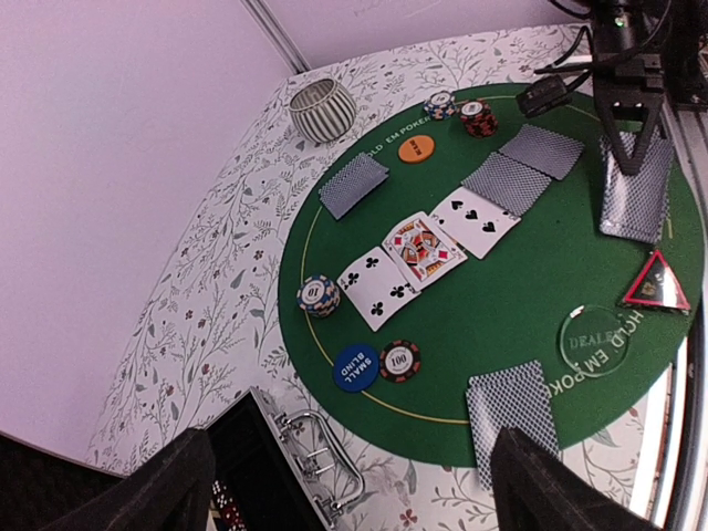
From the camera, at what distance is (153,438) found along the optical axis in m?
0.425

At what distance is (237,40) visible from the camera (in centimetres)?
70.4

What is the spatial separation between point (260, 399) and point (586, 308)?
312mm

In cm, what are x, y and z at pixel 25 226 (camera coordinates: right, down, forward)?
(-47.9, -5.0, 41.0)

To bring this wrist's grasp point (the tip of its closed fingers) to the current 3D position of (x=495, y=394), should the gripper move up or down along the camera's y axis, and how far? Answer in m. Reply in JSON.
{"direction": "down", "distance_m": 0.055}

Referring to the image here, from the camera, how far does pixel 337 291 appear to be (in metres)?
0.391

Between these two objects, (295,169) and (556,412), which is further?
(295,169)

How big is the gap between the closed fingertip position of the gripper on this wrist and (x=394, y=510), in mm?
232

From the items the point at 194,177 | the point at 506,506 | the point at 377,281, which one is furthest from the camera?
the point at 194,177

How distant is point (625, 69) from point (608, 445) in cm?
29.8

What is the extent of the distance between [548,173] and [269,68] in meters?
0.696

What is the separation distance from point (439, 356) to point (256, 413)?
0.592ft

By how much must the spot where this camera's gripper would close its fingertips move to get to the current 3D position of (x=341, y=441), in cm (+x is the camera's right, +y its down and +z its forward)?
(-1.0, 11.4, 22.5)

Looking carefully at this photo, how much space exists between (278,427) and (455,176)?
1.091 ft

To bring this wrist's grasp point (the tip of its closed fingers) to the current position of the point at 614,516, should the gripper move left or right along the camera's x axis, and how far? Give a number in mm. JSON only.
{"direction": "right", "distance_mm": 49}

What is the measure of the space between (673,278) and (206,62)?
31.90 inches

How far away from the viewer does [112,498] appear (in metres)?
0.055

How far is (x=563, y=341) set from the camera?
270 millimetres

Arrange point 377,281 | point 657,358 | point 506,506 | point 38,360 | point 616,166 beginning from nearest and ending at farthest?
point 506,506 → point 657,358 → point 616,166 → point 377,281 → point 38,360

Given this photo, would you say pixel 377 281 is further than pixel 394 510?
Yes

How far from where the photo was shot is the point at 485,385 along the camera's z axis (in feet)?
0.923

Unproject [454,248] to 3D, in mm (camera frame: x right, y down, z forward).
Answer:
(102, -12, 367)

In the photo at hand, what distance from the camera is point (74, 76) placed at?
1.443ft

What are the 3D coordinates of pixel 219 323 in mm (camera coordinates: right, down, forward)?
(-175, 84, 477)

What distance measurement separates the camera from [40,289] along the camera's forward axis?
43.4 cm

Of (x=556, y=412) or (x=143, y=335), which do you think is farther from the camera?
(x=143, y=335)

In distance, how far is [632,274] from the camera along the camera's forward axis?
26.6 centimetres
